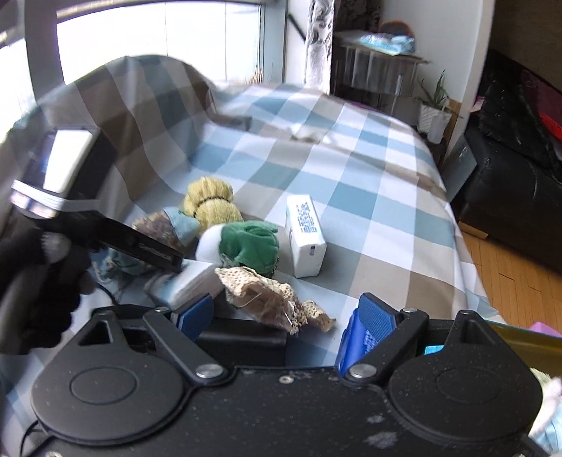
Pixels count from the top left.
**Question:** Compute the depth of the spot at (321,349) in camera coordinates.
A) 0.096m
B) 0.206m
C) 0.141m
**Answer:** B

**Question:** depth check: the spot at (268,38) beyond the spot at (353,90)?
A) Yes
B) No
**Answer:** A

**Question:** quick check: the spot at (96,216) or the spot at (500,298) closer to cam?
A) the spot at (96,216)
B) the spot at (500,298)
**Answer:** A

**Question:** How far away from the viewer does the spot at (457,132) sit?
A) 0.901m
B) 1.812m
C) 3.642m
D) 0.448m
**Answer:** A

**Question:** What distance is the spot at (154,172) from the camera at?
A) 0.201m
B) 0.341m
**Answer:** B

